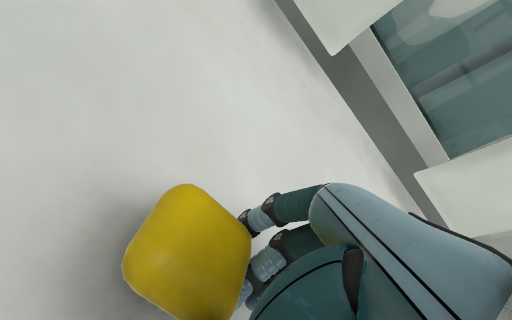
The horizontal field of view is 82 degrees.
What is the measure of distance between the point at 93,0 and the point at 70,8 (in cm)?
2.5

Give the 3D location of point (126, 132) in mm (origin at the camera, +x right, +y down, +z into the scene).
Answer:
(-79, -17, 178)

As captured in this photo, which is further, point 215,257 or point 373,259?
point 215,257

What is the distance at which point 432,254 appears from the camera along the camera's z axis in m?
0.06

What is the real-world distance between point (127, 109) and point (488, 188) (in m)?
0.62

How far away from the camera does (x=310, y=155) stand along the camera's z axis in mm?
381

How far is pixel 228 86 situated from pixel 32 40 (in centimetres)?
16.9

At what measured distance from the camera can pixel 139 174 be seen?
0.17 m

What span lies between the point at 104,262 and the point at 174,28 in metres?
0.22

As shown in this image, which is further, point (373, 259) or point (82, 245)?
point (82, 245)

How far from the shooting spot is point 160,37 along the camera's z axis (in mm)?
248

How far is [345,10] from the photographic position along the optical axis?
1.409 ft

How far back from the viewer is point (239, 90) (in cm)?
31.3

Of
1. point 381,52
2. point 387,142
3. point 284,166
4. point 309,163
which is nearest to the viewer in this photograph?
point 284,166

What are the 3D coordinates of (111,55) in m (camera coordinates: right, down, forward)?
(-0.097, -0.070, 0.197)

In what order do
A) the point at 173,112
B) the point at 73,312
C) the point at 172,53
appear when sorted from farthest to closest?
the point at 172,53
the point at 173,112
the point at 73,312

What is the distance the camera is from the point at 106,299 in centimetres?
13.0

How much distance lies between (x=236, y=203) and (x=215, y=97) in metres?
0.10

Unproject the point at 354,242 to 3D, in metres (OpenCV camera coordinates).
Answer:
(0.027, 0.023, 0.081)

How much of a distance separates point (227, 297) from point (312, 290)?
0.06 metres

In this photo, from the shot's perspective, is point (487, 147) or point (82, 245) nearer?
point (82, 245)

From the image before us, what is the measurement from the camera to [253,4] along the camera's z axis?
0.49 metres

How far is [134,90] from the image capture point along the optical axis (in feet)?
0.65
